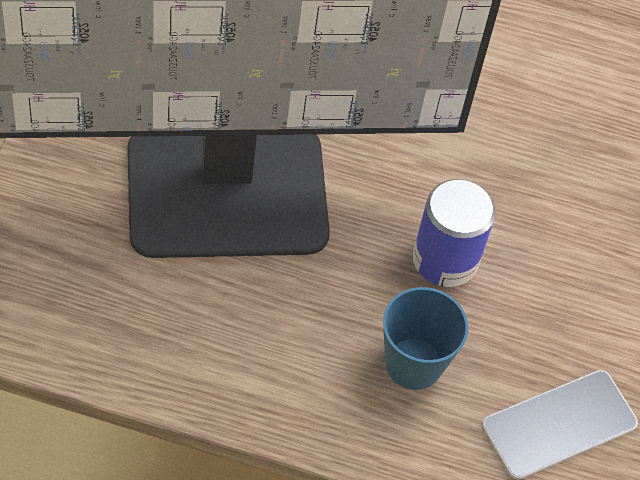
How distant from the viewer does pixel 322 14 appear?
61.43 inches

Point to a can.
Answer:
[453,232]

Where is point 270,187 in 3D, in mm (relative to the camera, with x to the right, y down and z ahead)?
(-55, -59, 1815)

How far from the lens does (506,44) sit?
6.462 ft

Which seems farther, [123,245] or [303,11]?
[123,245]

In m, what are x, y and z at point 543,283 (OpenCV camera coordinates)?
(0.247, 0.048, 1.792)

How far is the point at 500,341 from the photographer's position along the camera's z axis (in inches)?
68.81

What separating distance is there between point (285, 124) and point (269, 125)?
1.7 centimetres

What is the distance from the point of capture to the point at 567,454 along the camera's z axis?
5.492 ft

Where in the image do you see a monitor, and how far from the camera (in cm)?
[235,99], 166.4 cm

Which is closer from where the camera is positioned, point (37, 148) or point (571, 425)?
point (571, 425)

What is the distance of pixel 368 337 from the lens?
5.694ft

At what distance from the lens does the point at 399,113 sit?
5.604ft

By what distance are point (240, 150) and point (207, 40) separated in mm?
206

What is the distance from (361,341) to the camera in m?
1.732

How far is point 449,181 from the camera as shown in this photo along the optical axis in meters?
1.719

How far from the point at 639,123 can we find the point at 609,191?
11.0 cm

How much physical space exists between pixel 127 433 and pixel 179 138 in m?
0.862

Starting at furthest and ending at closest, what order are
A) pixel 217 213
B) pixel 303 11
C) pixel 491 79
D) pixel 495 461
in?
pixel 491 79, pixel 217 213, pixel 495 461, pixel 303 11
